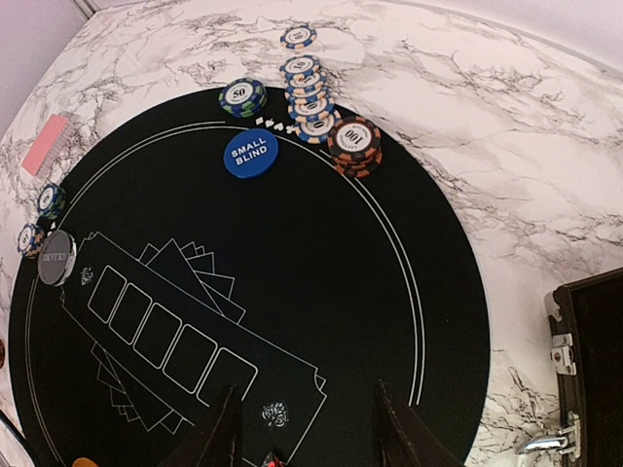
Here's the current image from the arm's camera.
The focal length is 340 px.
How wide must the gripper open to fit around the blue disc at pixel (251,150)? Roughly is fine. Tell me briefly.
Something like 0.05 m.
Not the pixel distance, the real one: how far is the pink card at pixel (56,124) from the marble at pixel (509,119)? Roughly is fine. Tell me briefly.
Straight line: 0.53 m.
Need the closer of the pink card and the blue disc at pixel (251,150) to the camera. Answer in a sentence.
The blue disc is nearer the lens.
